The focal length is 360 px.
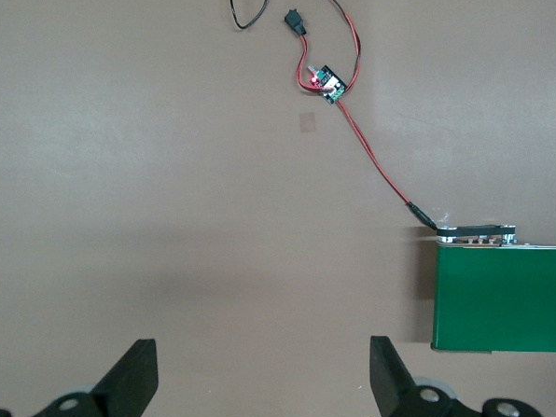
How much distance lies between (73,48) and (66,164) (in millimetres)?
181

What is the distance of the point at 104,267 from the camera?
0.60 m

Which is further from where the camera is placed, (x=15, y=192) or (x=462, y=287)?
(x=15, y=192)

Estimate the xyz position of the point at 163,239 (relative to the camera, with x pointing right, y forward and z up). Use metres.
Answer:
(-0.184, 0.586, -0.049)

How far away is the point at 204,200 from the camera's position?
0.58 meters

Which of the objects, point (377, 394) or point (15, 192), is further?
point (15, 192)

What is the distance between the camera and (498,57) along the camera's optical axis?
526 mm

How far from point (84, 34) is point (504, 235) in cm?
70.0

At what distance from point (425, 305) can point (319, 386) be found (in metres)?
0.22

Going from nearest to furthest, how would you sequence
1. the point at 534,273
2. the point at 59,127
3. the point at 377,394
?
the point at 377,394 → the point at 534,273 → the point at 59,127

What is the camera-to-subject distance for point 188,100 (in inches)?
22.17

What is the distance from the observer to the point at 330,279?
1.883 feet

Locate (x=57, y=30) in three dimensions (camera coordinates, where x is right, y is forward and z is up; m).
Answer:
(-0.341, 0.565, 0.276)

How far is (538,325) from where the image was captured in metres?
0.49

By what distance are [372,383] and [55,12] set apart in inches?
26.66

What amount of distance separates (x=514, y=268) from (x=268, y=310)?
365 millimetres

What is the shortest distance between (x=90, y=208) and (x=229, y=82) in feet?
0.99

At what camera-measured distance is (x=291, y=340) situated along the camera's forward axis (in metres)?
0.59

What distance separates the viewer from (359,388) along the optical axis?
58.8cm

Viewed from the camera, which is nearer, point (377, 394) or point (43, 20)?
point (377, 394)

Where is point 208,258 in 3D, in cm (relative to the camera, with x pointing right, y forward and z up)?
(-11.1, 58.4, -8.1)

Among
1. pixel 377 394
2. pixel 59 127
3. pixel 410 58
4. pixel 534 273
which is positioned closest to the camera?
pixel 377 394

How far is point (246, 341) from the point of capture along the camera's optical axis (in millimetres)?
593
